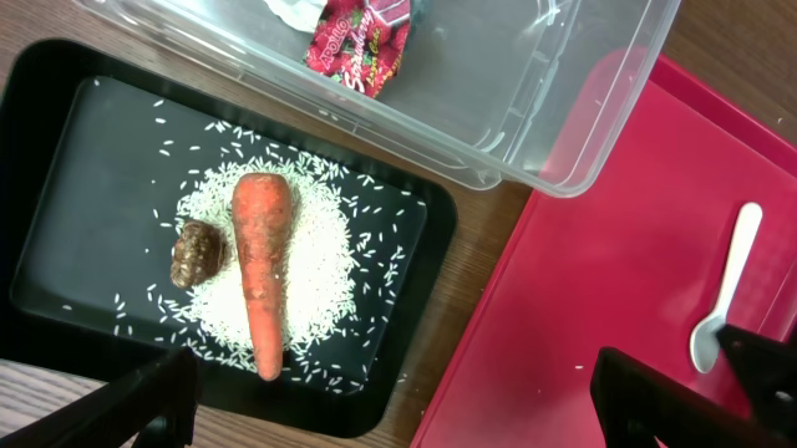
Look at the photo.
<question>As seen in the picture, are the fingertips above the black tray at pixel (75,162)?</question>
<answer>No</answer>
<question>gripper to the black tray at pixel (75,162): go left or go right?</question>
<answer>Left</answer>
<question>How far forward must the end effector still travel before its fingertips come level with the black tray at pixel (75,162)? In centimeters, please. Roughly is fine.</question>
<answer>Approximately 18cm</answer>
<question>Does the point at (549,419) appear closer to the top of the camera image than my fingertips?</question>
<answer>No</answer>
